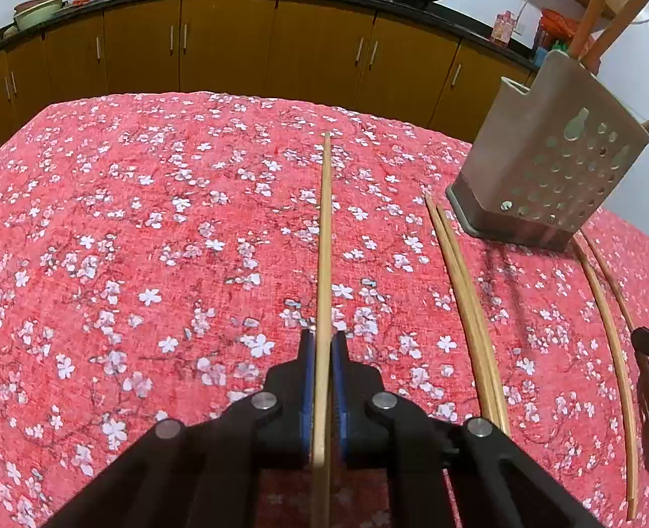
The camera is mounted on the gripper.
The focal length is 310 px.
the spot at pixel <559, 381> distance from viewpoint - 5.5 inches
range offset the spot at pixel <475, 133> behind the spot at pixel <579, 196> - 45.0 inches
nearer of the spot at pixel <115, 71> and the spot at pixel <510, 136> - the spot at pixel <510, 136>
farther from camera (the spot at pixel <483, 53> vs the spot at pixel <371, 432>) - the spot at pixel <483, 53>
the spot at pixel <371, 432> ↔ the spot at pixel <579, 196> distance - 9.3 inches
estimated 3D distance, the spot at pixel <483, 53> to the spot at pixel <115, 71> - 63.8 inches
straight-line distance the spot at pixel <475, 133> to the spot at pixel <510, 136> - 57.0 inches
